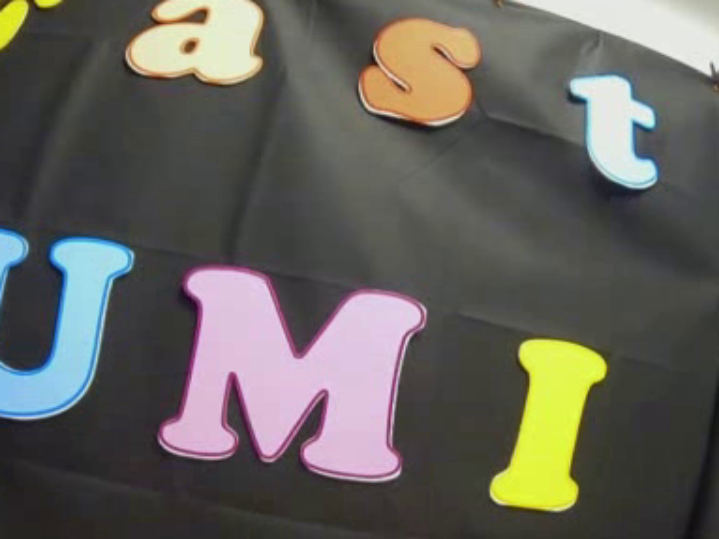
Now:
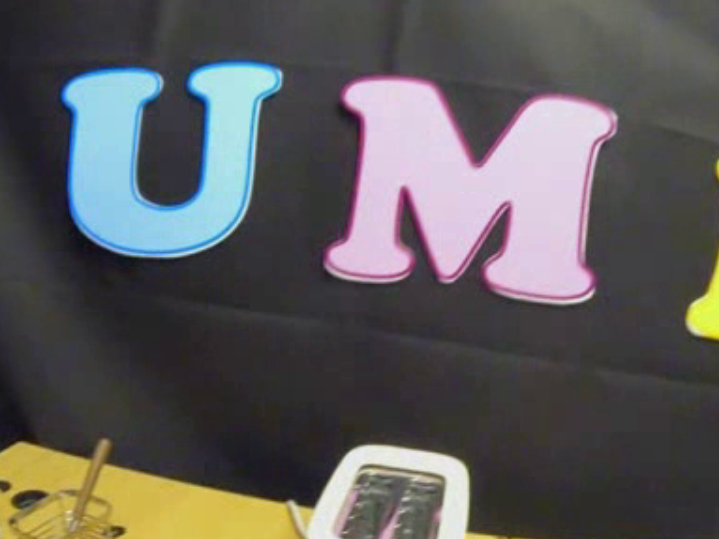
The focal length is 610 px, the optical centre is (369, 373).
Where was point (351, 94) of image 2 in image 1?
[193, 282]
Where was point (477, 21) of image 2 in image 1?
[314, 211]
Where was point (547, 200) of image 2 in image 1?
[359, 389]
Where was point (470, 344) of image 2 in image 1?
[287, 516]
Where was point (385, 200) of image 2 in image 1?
[215, 384]
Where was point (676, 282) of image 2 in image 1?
[479, 458]
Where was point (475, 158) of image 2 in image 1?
[297, 349]
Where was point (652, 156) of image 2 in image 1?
[458, 345]
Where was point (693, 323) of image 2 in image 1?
[495, 494]
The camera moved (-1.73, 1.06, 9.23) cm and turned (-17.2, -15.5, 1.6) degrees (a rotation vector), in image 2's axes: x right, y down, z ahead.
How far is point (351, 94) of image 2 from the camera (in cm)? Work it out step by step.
Same point in image 1: (193, 282)
Lens distortion: too large to triangulate
Estimated depth ~ 74.5 cm
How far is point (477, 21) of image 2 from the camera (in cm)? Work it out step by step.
Same point in image 1: (314, 211)
Lens distortion: too large to triangulate
Estimated depth ~ 70.2 cm
